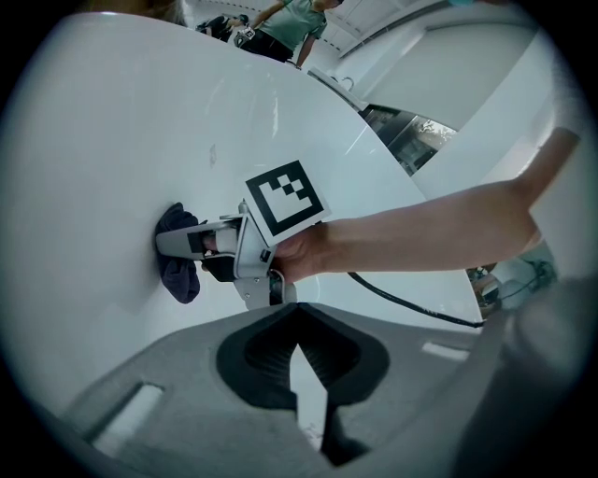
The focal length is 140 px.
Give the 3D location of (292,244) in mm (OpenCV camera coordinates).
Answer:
(-6, 7, 140)

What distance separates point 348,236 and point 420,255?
80mm

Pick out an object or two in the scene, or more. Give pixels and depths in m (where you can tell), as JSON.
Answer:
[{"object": "cloth", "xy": [177, 274], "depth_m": 0.127}, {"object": "black cable", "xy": [397, 301]}]

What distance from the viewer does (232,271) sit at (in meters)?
0.172

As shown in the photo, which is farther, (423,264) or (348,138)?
(348,138)

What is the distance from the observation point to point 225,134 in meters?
0.317

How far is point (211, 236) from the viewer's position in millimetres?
126

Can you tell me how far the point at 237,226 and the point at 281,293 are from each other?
0.088m

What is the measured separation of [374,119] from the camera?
1270 mm

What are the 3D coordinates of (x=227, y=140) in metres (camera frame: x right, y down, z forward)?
(-0.210, -0.287, 0.344)

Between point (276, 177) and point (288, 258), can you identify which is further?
point (288, 258)

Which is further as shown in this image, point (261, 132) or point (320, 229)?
point (261, 132)

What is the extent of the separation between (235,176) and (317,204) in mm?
534

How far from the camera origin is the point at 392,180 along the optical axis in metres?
0.437

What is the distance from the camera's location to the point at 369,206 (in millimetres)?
484

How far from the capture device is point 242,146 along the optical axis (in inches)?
19.70

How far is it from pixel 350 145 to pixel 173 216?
79.3cm

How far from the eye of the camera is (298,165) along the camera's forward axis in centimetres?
11.7
